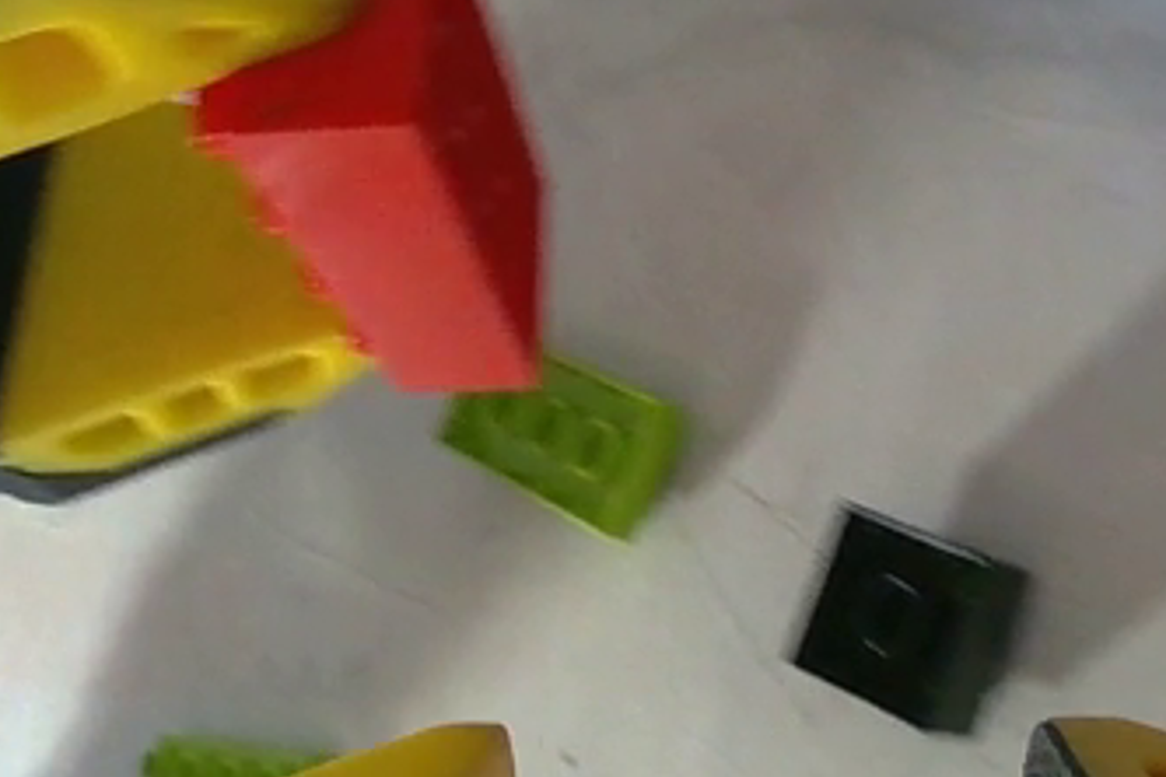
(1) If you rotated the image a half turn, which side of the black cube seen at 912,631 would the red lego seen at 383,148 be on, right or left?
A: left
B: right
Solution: B
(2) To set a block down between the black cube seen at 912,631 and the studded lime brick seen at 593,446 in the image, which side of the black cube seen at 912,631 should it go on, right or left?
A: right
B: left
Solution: B
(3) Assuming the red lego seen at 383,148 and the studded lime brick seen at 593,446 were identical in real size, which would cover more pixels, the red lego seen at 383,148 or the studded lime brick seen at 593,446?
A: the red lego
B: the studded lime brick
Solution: A
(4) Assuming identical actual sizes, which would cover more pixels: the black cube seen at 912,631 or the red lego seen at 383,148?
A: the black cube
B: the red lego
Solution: B
